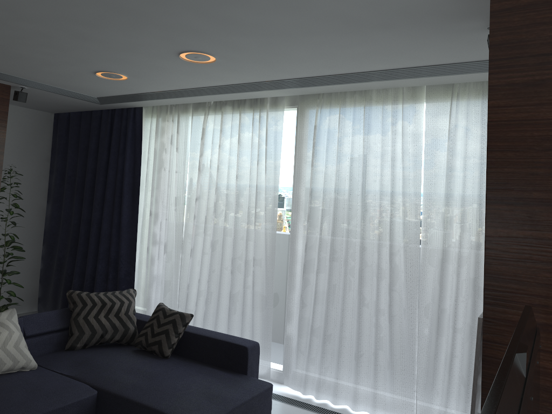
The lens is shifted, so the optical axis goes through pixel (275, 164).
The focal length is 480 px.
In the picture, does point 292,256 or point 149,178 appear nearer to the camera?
point 292,256

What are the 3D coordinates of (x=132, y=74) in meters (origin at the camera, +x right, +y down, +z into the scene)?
(-1.15, -0.72, 3.83)

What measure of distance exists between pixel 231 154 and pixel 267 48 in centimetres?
182

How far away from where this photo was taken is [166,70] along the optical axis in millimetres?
3636

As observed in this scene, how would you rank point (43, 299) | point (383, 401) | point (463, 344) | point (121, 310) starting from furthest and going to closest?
point (43, 299)
point (121, 310)
point (383, 401)
point (463, 344)

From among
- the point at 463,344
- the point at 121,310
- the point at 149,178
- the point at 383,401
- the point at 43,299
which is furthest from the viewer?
the point at 43,299

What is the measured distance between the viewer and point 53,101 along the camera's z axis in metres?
5.17

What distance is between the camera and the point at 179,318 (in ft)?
12.7

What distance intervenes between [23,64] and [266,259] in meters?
2.57

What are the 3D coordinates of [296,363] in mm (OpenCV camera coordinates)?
(170, 1674, 4005)

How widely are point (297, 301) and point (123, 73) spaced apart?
7.85 ft

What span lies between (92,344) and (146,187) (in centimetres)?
178

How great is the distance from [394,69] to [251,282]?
2346mm

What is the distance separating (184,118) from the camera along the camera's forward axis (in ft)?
16.5

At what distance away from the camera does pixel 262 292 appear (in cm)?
435

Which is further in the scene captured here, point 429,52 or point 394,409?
point 394,409

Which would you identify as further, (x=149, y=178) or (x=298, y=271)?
(x=149, y=178)

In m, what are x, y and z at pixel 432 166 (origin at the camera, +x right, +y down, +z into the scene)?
(1.18, 0.01, 3.61)

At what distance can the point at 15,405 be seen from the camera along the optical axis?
2810mm

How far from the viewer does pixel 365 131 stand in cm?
387

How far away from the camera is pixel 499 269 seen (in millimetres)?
1801

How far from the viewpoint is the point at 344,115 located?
3.99m

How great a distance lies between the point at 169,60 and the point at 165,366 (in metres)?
2.25
